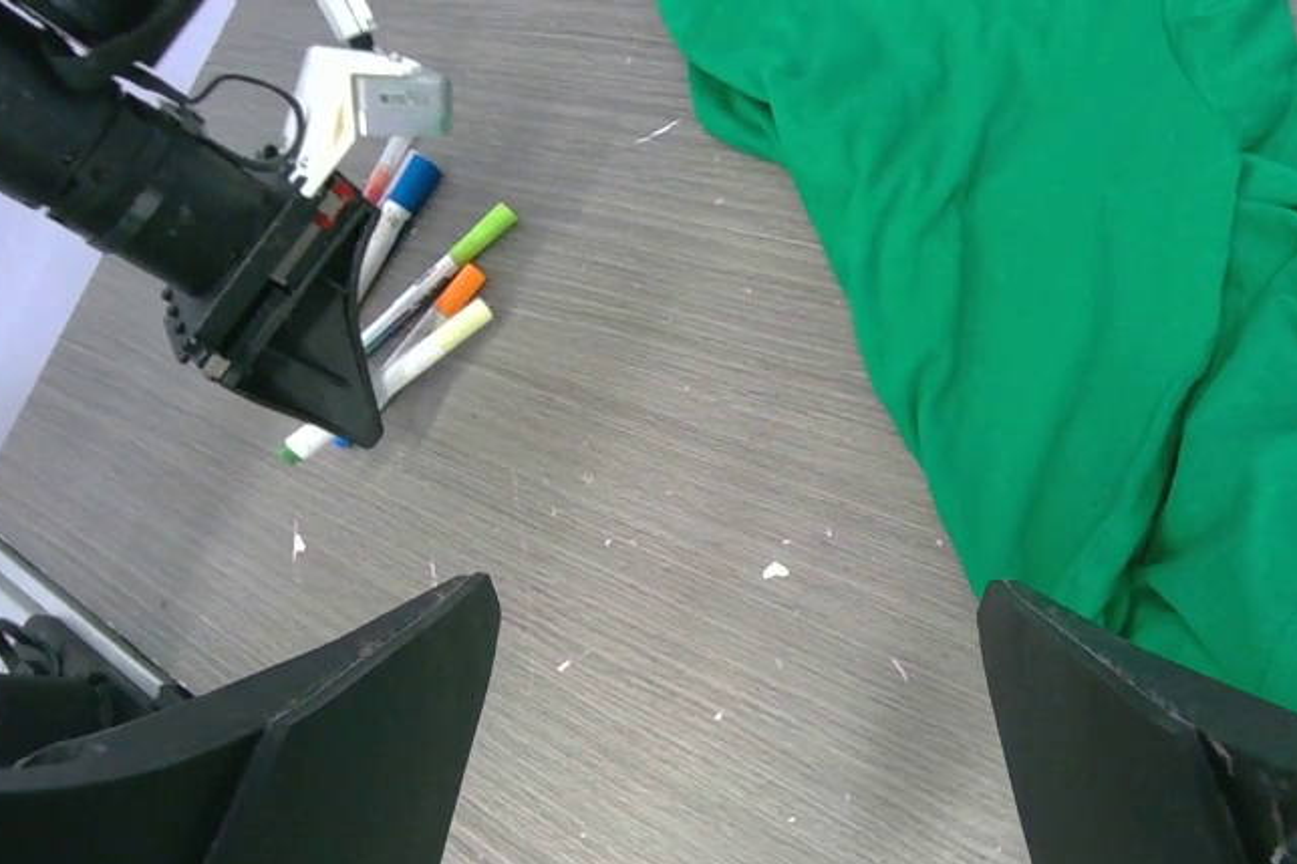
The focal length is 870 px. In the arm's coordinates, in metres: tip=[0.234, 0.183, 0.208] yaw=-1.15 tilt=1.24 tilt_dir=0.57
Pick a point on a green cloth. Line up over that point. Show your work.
Green cloth: pixel (1219, 250)
Going straight down, the gripper lands at: (947, 702)
Error right in the picture ~ 0.112 m
Error up in the picture ~ 0.147 m
Picture right, in the arm's axes = (cos(yaw), sin(yaw)) = (cos(-1.15), sin(-1.15)) = (0.408, -0.913)
Picture up, in the arm's axes = (-sin(yaw), cos(yaw)) = (0.913, 0.408)
Move = error right * picture right + error up * picture up = 0.112 * (0.408, -0.913) + 0.147 * (0.913, 0.408) = (0.180, -0.042) m
Goal = tip + move = (0.234, 0.183) + (0.180, -0.042) = (0.414, 0.141) m
Length of the move = sqrt(0.180**2 + (-0.042)**2) = 0.185 m
Lined up before the move (within 0.02 m)? 0.185 >= 0.02, so no
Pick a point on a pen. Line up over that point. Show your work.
Pen: pixel (448, 337)
Going straight down, the gripper lands at: (947, 702)
Error right in the picture ~ -0.242 m
Error up in the picture ~ 0.195 m
Picture right, in the arm's axes = (cos(yaw), sin(yaw)) = (cos(-1.15), sin(-1.15)) = (0.408, -0.913)
Picture up, in the arm's axes = (-sin(yaw), cos(yaw)) = (0.913, 0.408)
Move = error right * picture right + error up * picture up = -0.242 * (0.408, -0.913) + 0.195 * (0.913, 0.408) = (0.079, 0.301) m
Goal = tip + move = (0.234, 0.183) + (0.079, 0.301) = (0.313, 0.484) m
Length of the move = sqrt(0.079**2 + 0.301**2) = 0.311 m
Lined up before the move (within 0.02 m)? 0.311 >= 0.02, so no
